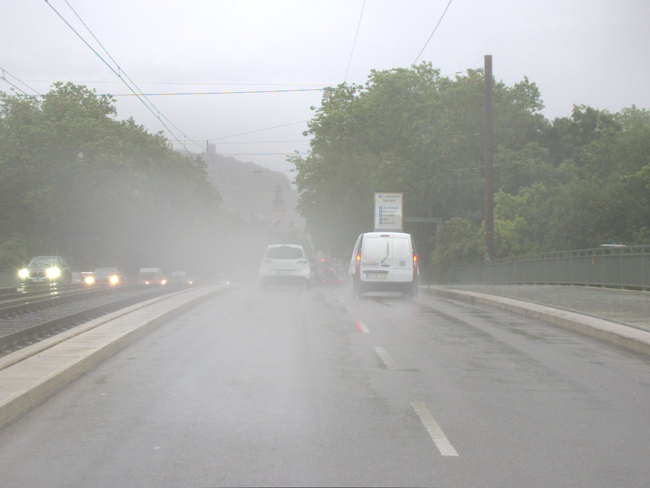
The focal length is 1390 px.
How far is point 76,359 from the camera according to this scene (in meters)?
14.3

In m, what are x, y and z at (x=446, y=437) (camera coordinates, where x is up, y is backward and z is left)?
(-1.43, -10.36, -0.90)

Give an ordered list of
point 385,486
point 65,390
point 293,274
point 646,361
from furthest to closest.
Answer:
point 293,274, point 646,361, point 65,390, point 385,486

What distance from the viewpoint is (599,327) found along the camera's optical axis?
2112 centimetres

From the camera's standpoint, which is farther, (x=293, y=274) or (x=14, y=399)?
(x=293, y=274)

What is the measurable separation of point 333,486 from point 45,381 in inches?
184

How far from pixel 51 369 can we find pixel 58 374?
577mm

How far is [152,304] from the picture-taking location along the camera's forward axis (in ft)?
87.3

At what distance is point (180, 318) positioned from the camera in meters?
23.7

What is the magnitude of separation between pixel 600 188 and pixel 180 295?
5119cm

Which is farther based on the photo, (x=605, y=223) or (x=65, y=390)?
(x=605, y=223)

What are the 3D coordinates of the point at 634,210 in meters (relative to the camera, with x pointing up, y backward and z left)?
(1.78, -74.90, -16.60)

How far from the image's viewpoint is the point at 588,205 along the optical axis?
7627 cm

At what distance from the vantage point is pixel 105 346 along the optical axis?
16142 millimetres

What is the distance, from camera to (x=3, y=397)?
10904 mm

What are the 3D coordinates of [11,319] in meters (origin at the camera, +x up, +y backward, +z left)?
(-1.28, -23.60, 5.32)

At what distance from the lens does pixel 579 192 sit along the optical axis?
261 feet

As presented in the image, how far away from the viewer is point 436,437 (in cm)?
1030

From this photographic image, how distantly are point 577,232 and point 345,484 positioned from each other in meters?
68.4

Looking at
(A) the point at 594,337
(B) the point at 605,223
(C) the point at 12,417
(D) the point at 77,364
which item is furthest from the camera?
(B) the point at 605,223

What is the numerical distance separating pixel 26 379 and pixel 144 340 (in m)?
6.13

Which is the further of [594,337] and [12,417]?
[594,337]

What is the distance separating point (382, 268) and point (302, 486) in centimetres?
2805
